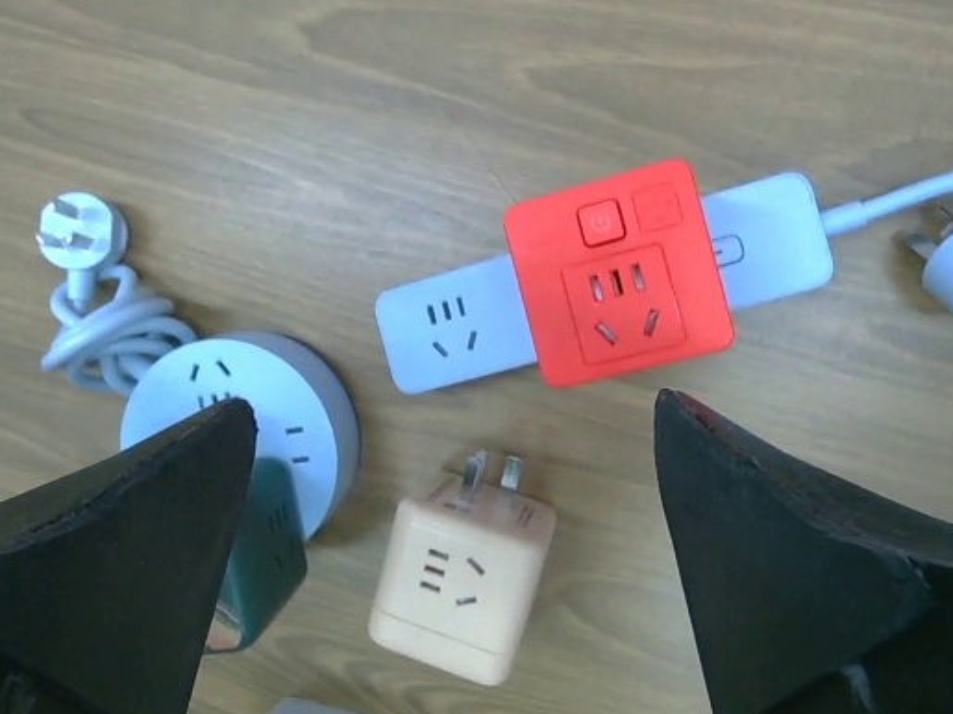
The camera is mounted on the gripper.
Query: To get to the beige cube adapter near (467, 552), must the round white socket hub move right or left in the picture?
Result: right
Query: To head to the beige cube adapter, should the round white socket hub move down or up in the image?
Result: down
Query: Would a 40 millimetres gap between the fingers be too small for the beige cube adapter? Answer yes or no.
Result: Yes.
